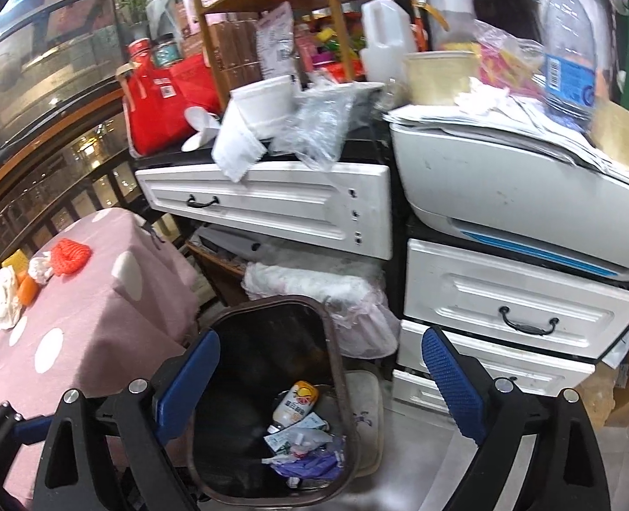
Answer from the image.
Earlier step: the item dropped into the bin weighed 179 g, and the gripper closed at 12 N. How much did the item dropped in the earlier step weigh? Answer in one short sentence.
The item weighed 179 g.
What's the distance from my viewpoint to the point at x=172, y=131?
542 mm.
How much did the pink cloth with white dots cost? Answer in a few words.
Can't tell from the photo.
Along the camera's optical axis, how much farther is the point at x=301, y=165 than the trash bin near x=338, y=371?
60 mm.
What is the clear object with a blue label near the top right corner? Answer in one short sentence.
It is a clear plastic bottle.
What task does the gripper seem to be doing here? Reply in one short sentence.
It seems to be putting rubbish into an open bin.
